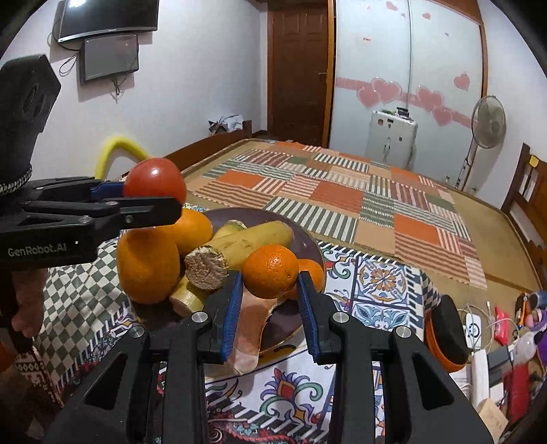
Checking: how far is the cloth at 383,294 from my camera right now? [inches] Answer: 7.5in, roughly.
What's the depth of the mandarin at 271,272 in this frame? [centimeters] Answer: The depth is 10.9cm.
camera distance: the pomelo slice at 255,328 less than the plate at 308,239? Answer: yes
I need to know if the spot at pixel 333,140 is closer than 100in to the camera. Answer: yes
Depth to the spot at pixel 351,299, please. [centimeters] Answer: I'd estimate 19.0cm.
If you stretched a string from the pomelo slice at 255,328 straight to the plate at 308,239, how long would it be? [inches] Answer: Straight line: 4.6in.
